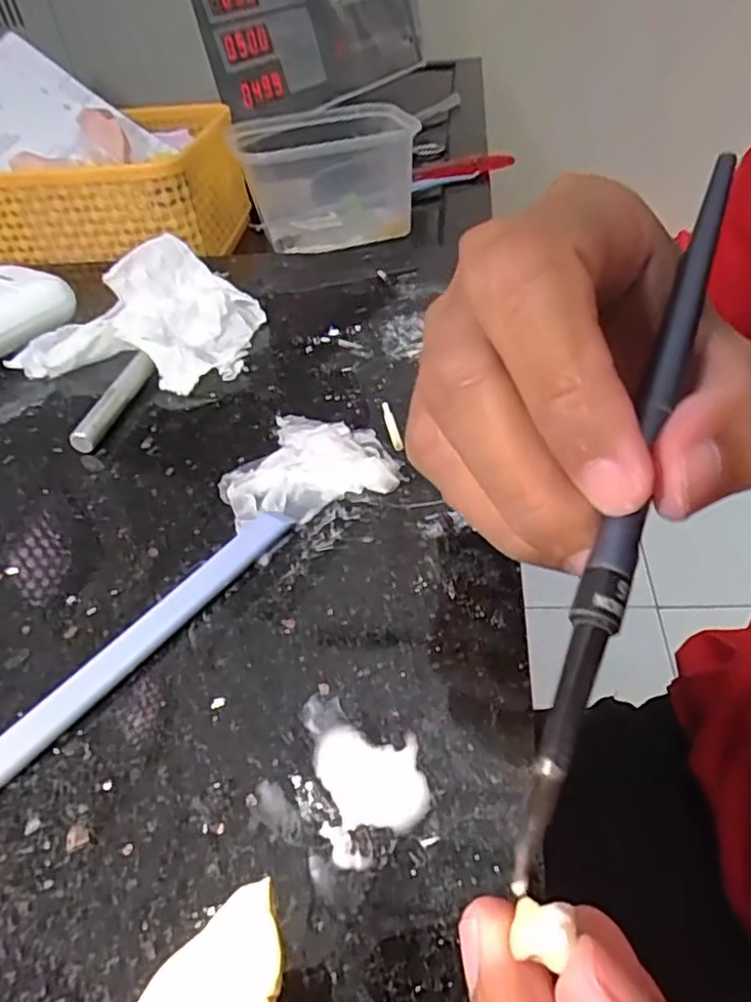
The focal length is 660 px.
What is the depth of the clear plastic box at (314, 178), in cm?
40.1
